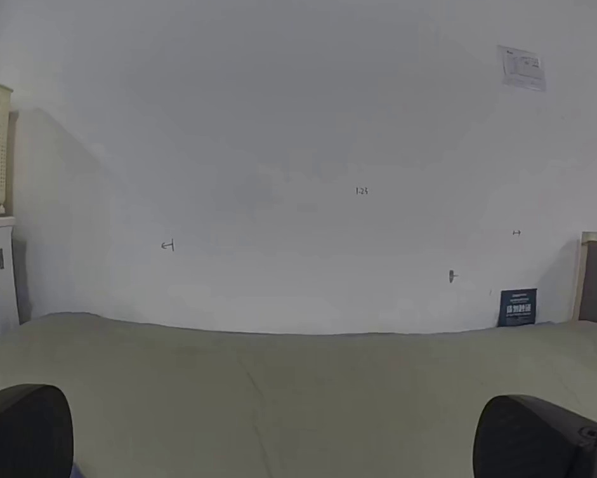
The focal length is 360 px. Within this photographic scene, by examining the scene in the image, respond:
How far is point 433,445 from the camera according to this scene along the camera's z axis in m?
0.54

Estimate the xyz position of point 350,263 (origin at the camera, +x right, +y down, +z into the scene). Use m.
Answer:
(0.172, 0.082, 1.182)

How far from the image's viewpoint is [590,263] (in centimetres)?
108.9

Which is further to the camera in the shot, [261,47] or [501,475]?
[261,47]

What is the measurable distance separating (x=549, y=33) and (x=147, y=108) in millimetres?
1639

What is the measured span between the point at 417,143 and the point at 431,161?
0.258ft

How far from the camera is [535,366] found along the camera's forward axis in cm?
79.7

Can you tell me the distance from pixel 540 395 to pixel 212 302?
1.00 meters

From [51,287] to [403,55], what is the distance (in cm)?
157.0

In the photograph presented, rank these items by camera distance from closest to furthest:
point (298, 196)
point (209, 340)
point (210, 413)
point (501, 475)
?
point (501, 475) → point (210, 413) → point (209, 340) → point (298, 196)

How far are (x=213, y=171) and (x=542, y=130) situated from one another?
1.25m

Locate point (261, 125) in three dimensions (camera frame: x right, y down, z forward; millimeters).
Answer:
(-121, -372, 1134)

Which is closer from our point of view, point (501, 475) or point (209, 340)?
point (501, 475)

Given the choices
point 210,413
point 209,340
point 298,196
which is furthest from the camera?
point 298,196

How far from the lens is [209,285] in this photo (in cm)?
117.9

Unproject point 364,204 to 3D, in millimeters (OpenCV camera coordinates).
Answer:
(217, -112, 1167)

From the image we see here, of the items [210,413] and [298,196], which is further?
[298,196]

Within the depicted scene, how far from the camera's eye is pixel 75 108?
1.11 metres

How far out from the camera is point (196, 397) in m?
0.68

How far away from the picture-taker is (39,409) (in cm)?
6.7

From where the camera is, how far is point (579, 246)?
117.5 centimetres

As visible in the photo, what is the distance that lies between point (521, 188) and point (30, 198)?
74.08 inches

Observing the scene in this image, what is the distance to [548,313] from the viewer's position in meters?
1.22
